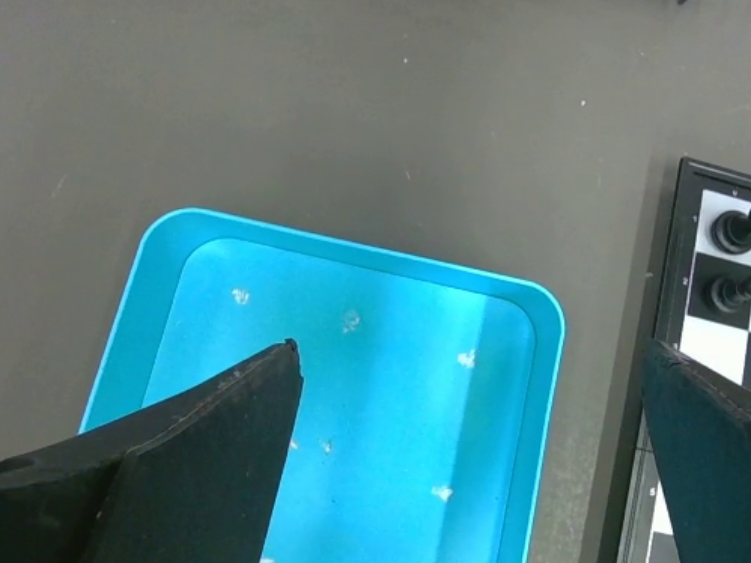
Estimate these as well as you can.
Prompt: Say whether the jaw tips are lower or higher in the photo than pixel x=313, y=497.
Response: Higher.

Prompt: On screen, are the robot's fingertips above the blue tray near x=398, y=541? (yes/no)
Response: Yes.

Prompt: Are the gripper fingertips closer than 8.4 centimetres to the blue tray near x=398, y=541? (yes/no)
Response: No.

